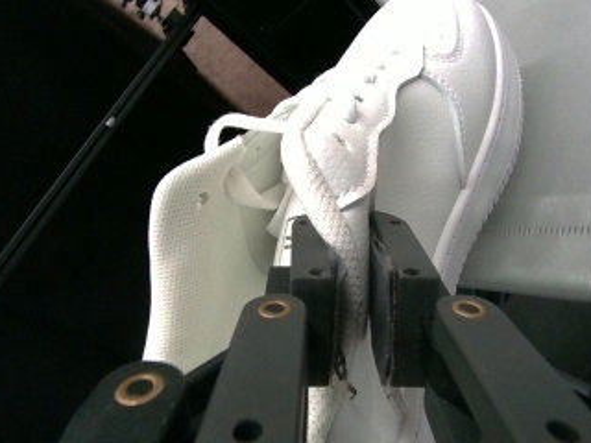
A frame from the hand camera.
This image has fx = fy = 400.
Operator: How far is the surface at column 71, row 294 away from the surface at column 95, row 178? A rough figure will do. Tell me briefly.
Robot: Roughly 301 mm.
Operator: Let me know the depth of the surface at column 427, row 294. A rough figure will do. Tell me briefly.
Robot: About 74 mm.
Operator: How far apart, point to point, are the surface at column 191, row 80 and the surface at column 130, row 117? A rough figure will do. Tell me briefly.
Robot: Best guess: 243 mm.
Operator: What distance separates the surface at column 542, row 224 from the surface at column 427, row 294? A rough figure will do. Tell me briefly.
Robot: approx 114 mm
Operator: When you look at this picture and think about how far things are from the camera, which would you say is nearer, the surface at column 542, row 224 or the surface at column 71, row 294? Answer in a sentence.
Robot: The nearer one is the surface at column 542, row 224.
Operator: Order the surface at column 95, row 178 and the surface at column 191, row 80 by distance to the camera: which is closest? Answer in a sentence.
Robot: The surface at column 95, row 178 is in front.
Operator: Let me know the depth of the surface at column 130, row 117. A rough figure will do. Tell me briefly.
Robot: Close to 1097 mm.
Operator: How far away does the surface at column 187, row 32 sit from the point where this was shot? A rough figure will do. Answer in a sentence.
Robot: The camera is 1175 mm from the surface at column 187, row 32.
